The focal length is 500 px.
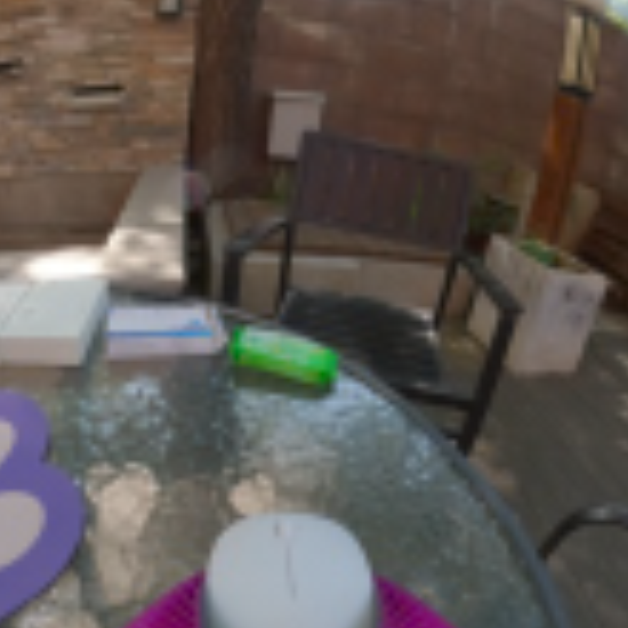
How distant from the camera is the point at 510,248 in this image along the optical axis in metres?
2.105

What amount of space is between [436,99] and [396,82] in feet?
1.077

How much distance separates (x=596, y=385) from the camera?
2.201 m

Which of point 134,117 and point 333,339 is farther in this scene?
point 134,117

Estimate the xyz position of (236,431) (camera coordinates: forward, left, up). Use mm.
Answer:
(350, 55, -83)

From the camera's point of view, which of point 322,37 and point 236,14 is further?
point 322,37

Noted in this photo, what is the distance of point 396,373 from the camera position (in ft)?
3.524

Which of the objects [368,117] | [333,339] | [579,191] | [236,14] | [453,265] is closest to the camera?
[333,339]

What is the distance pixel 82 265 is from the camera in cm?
126.1

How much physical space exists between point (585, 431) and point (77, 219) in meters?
3.036

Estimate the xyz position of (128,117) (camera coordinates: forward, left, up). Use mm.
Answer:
(2714, 1082, 1234)

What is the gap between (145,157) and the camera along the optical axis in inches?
112.18

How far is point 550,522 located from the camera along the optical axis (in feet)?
4.318

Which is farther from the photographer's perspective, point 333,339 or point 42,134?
point 42,134

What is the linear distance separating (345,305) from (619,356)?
2.173 metres

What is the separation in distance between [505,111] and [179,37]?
2.416 metres

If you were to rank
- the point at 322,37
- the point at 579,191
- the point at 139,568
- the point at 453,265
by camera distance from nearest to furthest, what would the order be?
the point at 139,568 < the point at 453,265 < the point at 322,37 < the point at 579,191

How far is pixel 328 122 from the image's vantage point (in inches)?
128.58

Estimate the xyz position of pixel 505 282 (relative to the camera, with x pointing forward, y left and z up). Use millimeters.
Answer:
(2155, -864, 166)

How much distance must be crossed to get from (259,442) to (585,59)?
2.703 m

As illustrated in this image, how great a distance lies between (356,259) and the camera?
2356mm

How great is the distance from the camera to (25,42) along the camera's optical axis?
2293 mm

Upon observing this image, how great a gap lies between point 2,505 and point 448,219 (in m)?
1.267
